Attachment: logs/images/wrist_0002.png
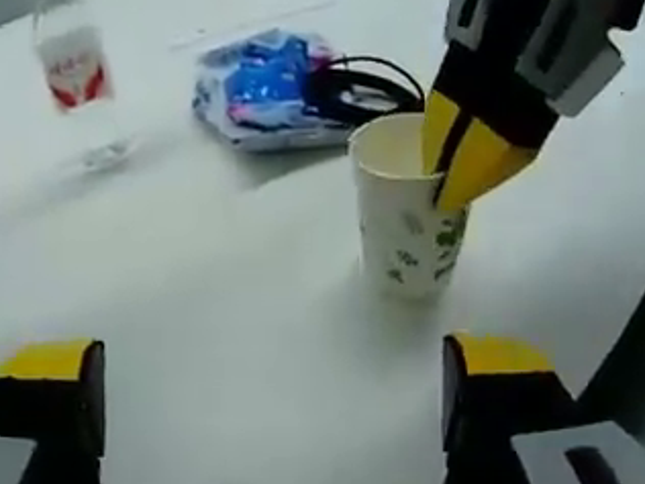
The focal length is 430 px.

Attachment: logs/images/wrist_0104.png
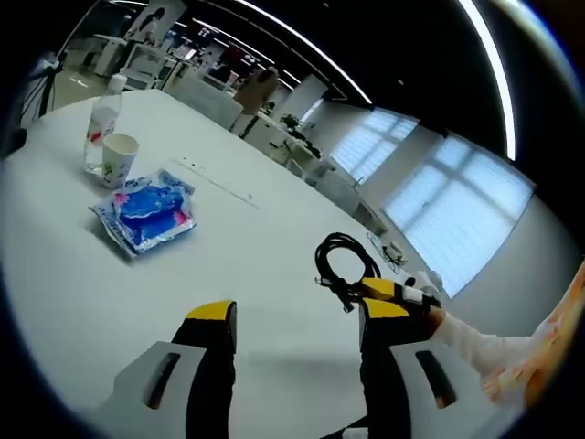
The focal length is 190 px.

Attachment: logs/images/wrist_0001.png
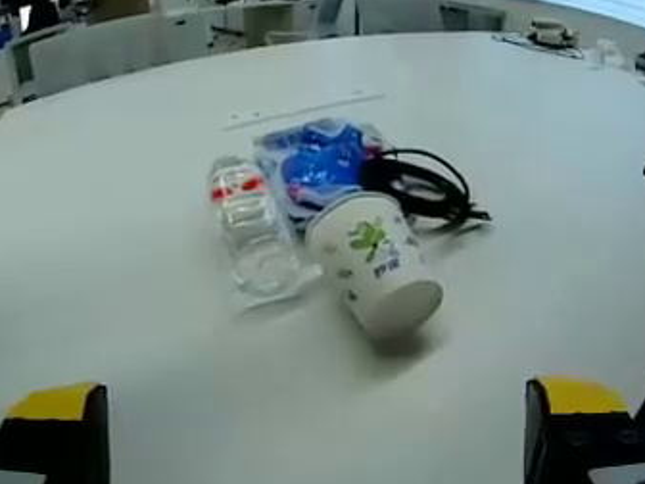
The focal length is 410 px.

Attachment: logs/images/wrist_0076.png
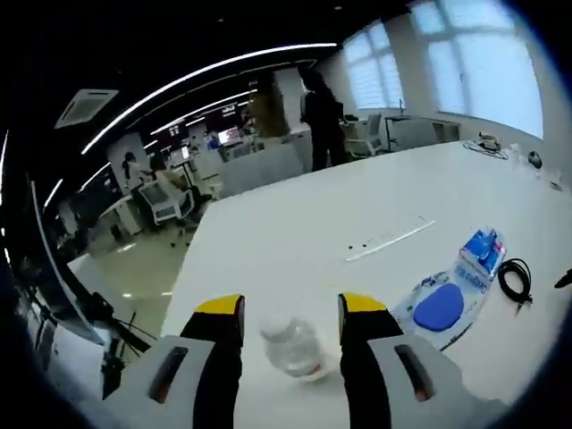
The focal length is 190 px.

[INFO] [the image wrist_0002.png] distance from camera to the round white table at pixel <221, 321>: 234 millimeters
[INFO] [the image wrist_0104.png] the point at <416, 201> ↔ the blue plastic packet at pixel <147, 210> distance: 2796 millimeters
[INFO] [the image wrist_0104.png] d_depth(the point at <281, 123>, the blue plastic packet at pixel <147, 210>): 3212 millimeters
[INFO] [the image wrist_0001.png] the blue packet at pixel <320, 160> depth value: 406 millimeters
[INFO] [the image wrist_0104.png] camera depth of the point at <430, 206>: 2114 millimeters
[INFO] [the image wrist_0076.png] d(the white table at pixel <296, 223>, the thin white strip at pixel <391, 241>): 280 millimeters
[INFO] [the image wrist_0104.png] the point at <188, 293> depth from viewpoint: 226 millimeters
